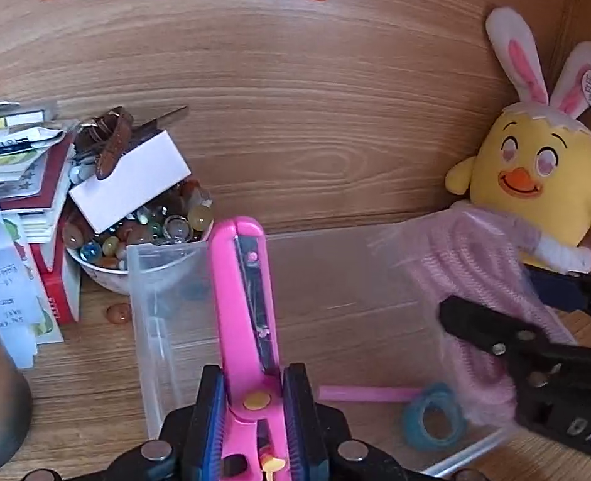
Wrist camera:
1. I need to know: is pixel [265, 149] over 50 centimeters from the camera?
no
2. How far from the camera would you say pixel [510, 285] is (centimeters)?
about 17.2 centimeters
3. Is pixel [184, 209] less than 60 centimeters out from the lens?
yes
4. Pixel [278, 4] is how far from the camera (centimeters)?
about 25.5 centimeters
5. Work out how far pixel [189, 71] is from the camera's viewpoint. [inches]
about 10.4 inches
